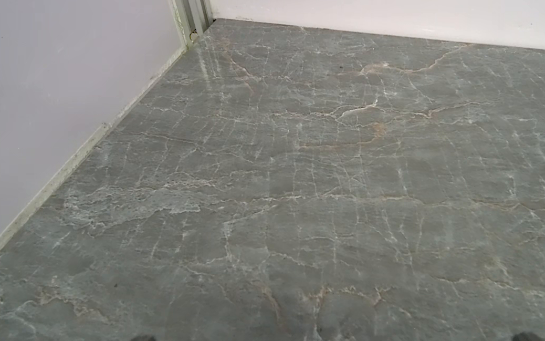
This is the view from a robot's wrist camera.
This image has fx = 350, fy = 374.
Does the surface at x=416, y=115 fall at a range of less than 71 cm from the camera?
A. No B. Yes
B
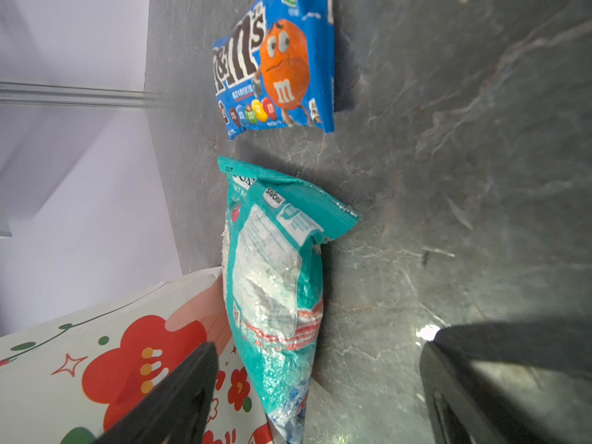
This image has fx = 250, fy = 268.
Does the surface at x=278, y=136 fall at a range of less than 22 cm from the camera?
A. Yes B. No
A
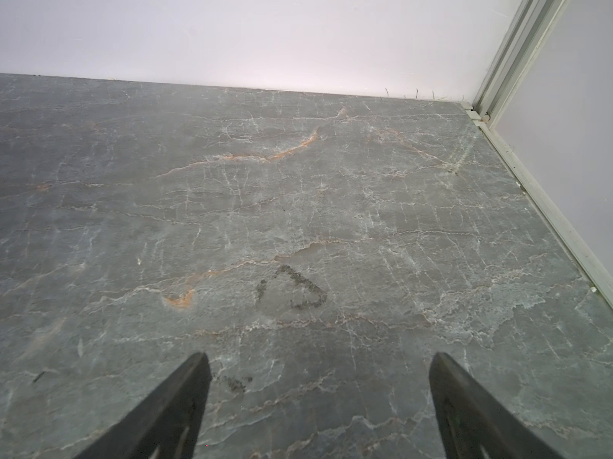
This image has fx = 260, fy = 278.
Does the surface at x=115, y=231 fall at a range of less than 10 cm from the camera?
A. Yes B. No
B
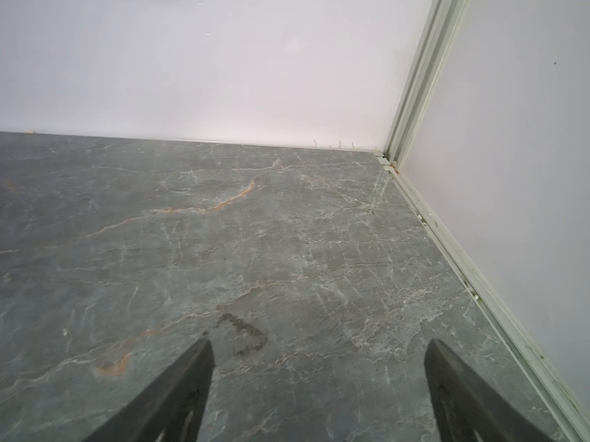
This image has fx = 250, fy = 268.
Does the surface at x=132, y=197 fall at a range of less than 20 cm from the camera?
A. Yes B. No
B
